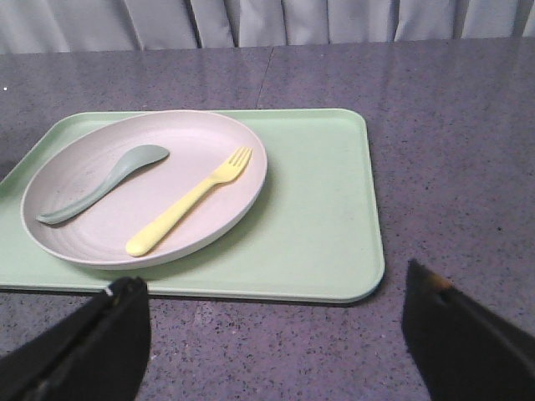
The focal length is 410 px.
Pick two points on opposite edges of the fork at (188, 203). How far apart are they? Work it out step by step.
True size ≈ 15.5 cm
Opposite edges: (130, 253), (252, 150)
Size in the image = √((252 − 130)² + (253 − 150)²) = 160 px
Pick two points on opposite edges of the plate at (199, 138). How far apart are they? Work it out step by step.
True size ≈ 21.6 cm
Opposite edges: (24, 228), (265, 153)
Size in the image = √((265 − 24)² + (228 − 153)²) = 252 px
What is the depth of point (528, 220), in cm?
34.6
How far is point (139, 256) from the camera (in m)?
0.347
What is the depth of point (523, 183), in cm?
38.1
